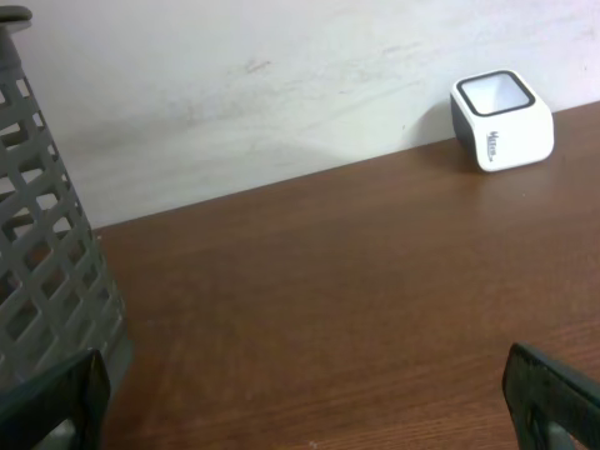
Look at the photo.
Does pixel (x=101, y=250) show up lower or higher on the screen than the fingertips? higher
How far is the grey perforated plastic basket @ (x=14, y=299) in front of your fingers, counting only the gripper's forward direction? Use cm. 12.4 cm
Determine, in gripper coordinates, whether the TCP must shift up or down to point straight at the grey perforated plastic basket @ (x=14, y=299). down
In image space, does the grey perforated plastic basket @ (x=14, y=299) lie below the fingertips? no
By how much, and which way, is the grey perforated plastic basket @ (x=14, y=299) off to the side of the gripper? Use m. left by 0.175 m
